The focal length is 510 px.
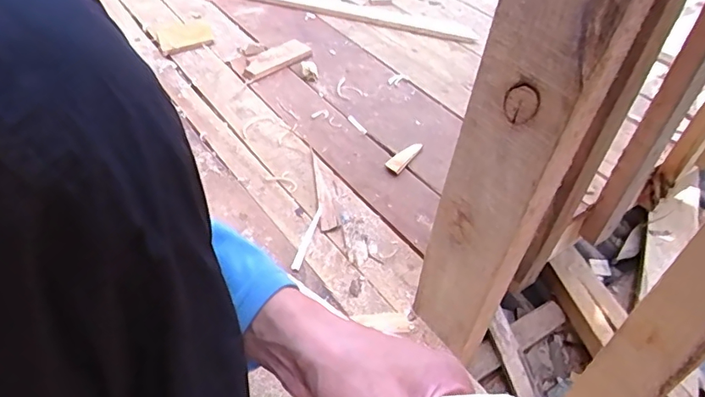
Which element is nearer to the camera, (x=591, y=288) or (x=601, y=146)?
(x=601, y=146)

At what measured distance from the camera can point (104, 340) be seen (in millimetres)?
184

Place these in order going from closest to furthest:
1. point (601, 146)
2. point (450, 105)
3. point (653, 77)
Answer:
point (601, 146), point (450, 105), point (653, 77)

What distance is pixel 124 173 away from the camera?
15.6cm

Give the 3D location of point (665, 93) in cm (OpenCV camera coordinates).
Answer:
(40.7, -13.6, 66.0)

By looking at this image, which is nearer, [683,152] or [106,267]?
[106,267]

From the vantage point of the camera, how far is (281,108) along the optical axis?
3.292ft

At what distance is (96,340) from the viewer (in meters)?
0.181

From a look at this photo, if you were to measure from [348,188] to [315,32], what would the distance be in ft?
1.999

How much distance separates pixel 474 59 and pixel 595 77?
875 mm

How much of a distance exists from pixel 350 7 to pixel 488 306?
3.731ft

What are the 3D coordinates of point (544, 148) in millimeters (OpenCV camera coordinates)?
(150, -39, 396)

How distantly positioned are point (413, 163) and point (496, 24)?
1.686 ft

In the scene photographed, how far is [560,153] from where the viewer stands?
398 millimetres

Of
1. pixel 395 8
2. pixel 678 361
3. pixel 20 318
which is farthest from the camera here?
pixel 395 8

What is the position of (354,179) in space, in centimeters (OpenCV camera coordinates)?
(0.4, -3.2, 84.8)

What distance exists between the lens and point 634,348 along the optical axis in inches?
15.47

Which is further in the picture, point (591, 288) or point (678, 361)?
point (591, 288)

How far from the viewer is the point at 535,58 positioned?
378 mm

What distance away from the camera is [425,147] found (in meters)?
0.942

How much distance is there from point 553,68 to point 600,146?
26.2 cm

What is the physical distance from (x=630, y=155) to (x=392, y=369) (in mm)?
662

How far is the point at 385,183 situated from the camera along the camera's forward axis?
0.843m
